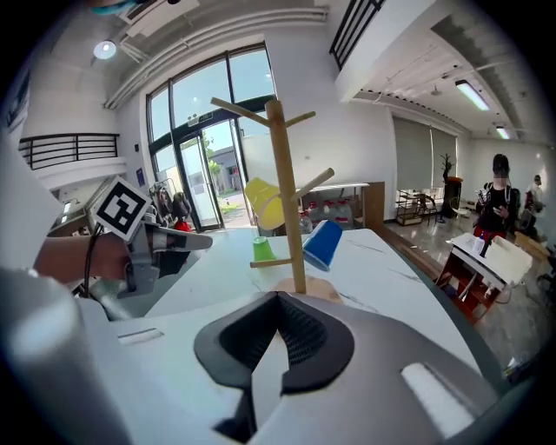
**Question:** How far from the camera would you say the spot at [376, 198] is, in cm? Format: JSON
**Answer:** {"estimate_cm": 235.3}

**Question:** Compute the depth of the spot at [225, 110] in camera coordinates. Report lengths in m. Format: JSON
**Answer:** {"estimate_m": 2.117}

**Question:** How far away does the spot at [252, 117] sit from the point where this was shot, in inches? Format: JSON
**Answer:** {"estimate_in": 4.7}

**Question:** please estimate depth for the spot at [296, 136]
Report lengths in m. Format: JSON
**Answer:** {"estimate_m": 2.152}

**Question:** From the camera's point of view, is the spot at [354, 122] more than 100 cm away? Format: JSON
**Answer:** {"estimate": true}

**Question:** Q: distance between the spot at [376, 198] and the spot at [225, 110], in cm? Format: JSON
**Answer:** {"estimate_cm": 366.5}

